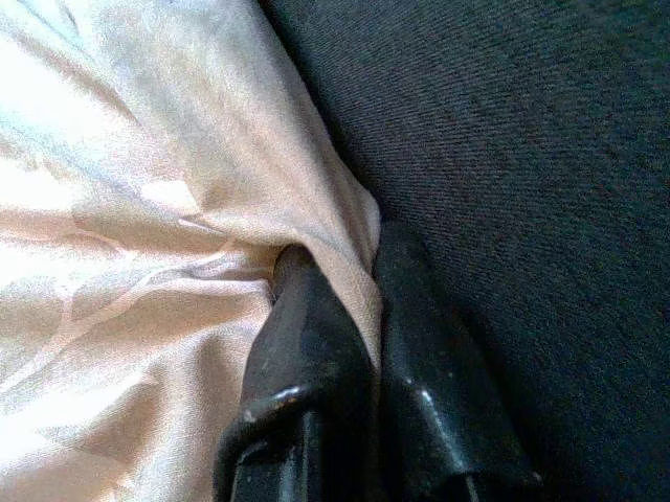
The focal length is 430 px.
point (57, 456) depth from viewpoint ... 3 inches
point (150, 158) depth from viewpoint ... 4 inches
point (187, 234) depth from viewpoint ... 4 inches
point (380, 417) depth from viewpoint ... 2 inches
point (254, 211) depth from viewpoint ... 3 inches
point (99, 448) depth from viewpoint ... 3 inches
